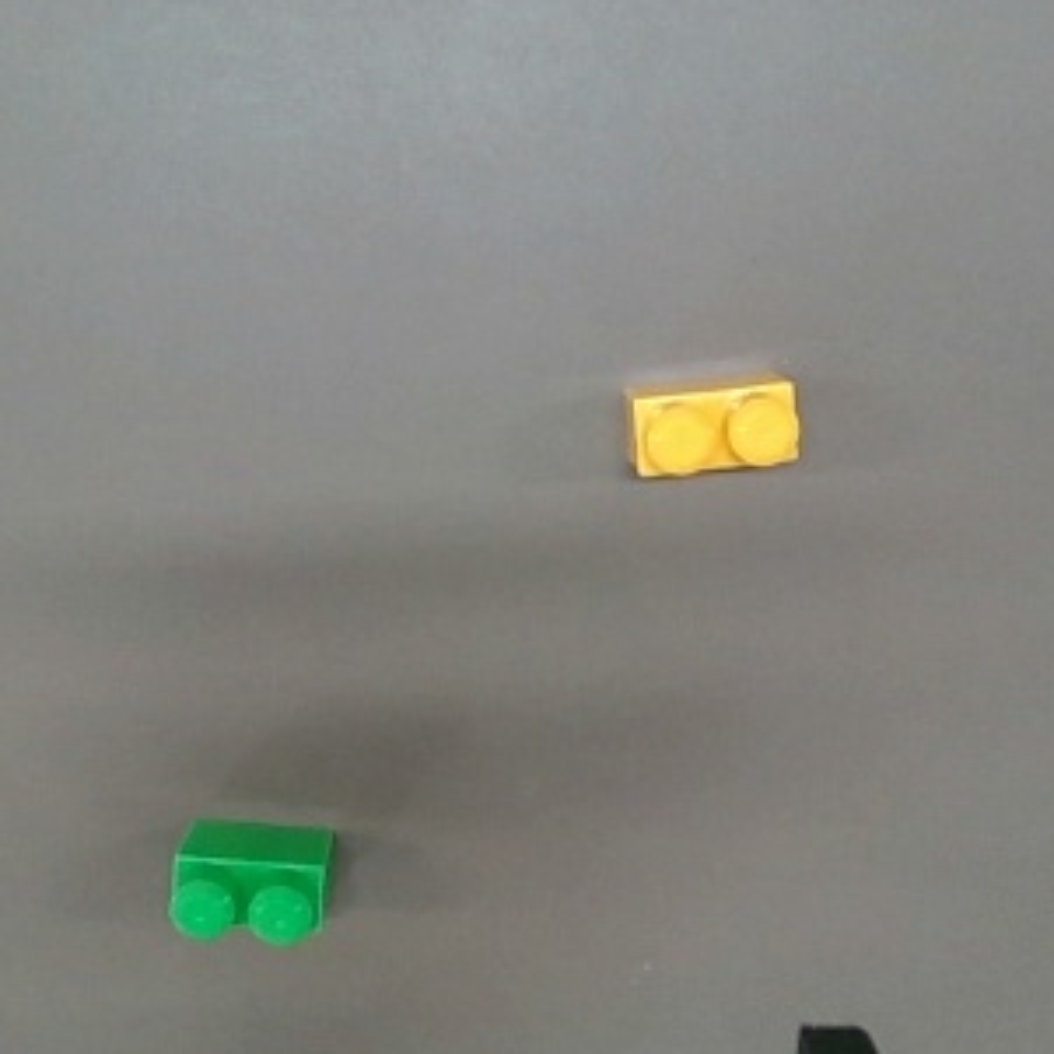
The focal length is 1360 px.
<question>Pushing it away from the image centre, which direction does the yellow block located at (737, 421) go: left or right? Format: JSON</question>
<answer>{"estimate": "right"}</answer>
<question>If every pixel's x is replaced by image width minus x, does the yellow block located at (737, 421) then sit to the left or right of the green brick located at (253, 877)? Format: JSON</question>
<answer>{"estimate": "left"}</answer>
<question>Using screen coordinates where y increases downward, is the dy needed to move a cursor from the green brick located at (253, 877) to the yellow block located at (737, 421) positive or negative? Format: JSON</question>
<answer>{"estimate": "negative"}</answer>
